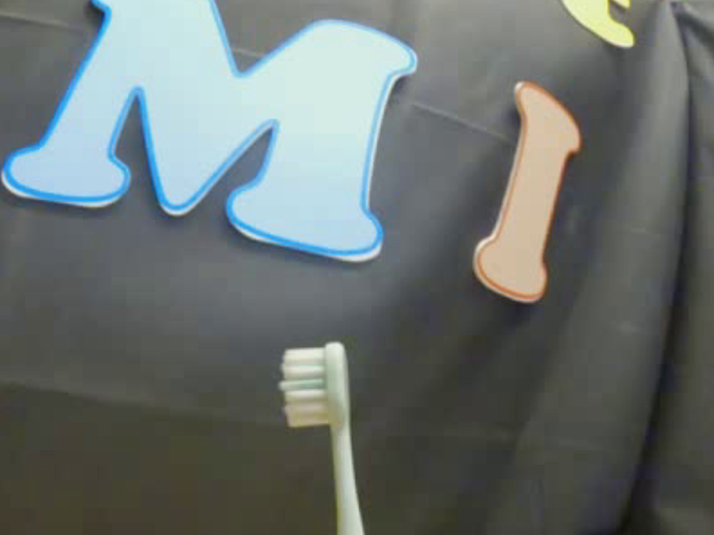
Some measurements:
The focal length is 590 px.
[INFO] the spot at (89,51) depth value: 58 centimetres
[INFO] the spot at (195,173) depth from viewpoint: 63 centimetres
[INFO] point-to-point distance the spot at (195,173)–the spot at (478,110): 45 centimetres
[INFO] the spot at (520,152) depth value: 87 centimetres
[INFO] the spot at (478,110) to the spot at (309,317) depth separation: 17 centimetres
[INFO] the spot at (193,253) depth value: 63 centimetres
